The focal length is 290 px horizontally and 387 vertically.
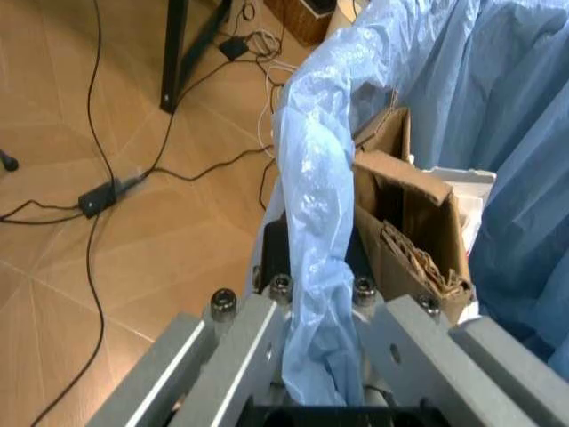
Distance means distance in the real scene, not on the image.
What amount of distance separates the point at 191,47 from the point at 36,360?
3.492 ft

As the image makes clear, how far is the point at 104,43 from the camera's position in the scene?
122.6 centimetres

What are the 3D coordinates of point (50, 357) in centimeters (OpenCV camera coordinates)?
(-58.6, 26.3, 71.3)

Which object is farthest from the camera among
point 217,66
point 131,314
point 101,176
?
point 217,66

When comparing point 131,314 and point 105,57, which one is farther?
point 105,57

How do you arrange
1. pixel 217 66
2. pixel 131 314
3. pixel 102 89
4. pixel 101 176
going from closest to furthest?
pixel 131 314
pixel 101 176
pixel 102 89
pixel 217 66

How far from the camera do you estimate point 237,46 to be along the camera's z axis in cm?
157.1

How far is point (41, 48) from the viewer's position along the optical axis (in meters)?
1.090

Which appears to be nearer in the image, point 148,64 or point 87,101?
point 87,101

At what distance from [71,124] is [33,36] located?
36.6 centimetres

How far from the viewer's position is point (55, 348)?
725 millimetres

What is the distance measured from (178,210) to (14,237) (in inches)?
17.48

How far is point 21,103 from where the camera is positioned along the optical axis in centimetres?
96.6

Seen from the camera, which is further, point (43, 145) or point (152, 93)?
point (152, 93)

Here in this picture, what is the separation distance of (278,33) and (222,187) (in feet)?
3.503

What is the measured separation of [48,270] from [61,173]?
0.261m

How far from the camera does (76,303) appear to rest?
30.81 inches

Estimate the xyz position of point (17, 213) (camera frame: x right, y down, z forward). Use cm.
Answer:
(-76.8, -0.8, 81.9)

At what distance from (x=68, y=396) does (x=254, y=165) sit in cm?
84.8

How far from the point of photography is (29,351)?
702 mm

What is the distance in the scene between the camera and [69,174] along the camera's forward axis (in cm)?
92.5

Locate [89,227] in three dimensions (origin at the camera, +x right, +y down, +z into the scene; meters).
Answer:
(-0.602, 0.024, 0.881)

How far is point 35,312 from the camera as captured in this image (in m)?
0.739
